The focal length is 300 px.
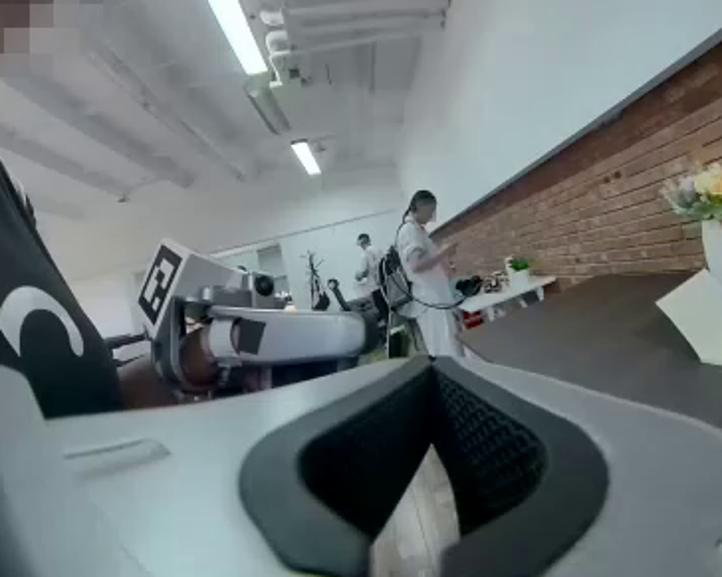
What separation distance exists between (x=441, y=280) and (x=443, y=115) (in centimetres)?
153.2

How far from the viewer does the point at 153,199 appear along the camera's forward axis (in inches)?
197.54

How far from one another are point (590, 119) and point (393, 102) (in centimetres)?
306.4

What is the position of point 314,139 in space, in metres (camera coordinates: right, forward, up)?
(-0.706, 3.831, 1.981)

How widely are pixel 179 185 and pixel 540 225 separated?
543.2 centimetres

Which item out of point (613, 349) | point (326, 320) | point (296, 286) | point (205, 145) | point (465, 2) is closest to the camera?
point (326, 320)

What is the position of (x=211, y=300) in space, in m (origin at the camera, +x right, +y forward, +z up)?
(-0.099, 0.202, -0.010)

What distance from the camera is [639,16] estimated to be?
395mm

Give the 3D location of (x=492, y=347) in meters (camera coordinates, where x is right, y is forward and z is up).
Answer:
(0.451, 1.006, -0.225)

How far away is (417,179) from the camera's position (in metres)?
4.05

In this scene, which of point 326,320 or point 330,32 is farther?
point 330,32

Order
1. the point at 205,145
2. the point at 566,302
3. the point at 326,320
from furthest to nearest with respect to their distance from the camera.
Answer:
the point at 205,145 > the point at 566,302 > the point at 326,320

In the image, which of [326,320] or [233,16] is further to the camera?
[233,16]

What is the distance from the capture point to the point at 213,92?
284.0 centimetres

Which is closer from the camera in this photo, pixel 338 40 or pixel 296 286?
pixel 338 40

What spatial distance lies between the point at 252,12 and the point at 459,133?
6.042 feet

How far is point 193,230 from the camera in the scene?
526.4cm

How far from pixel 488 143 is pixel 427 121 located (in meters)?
1.40

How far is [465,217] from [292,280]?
3519 millimetres

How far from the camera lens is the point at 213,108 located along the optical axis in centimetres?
313.5

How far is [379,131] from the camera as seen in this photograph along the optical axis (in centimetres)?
408.6

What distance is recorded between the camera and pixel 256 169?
522.1 cm

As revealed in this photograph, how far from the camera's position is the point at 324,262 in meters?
5.48
